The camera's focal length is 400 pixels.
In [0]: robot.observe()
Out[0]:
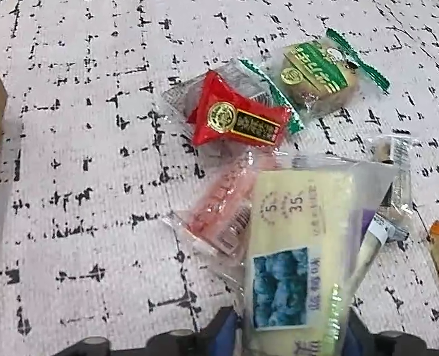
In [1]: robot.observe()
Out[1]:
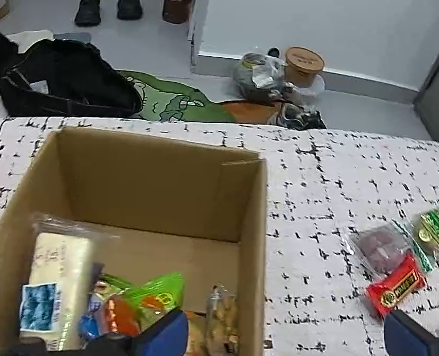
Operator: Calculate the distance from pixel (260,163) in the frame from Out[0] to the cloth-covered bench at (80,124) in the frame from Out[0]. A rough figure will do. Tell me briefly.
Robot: roughly 11 centimetres
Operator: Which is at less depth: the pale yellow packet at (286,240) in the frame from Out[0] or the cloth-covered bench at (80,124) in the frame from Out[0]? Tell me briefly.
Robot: It looks like the pale yellow packet is nearer.
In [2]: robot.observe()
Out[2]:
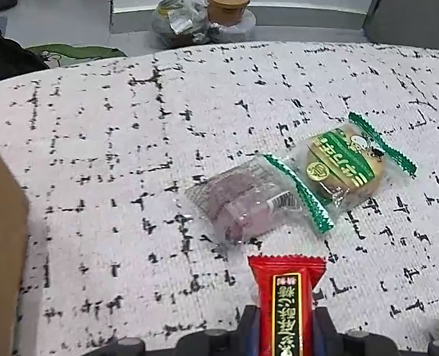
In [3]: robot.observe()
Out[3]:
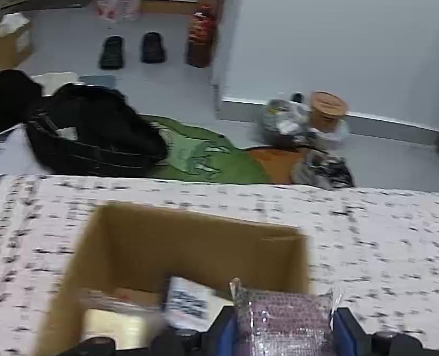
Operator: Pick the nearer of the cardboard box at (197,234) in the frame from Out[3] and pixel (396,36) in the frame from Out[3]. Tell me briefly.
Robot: That would be the cardboard box at (197,234) in the frame from Out[3].
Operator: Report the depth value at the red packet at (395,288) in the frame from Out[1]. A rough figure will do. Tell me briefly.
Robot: 29 centimetres, roughly.
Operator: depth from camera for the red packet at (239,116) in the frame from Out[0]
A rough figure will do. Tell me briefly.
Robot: That's 19 centimetres.
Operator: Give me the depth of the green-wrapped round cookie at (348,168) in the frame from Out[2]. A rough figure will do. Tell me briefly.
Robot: Around 23 centimetres.
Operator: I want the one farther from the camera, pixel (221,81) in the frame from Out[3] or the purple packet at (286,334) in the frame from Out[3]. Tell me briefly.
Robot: pixel (221,81) in the frame from Out[3]
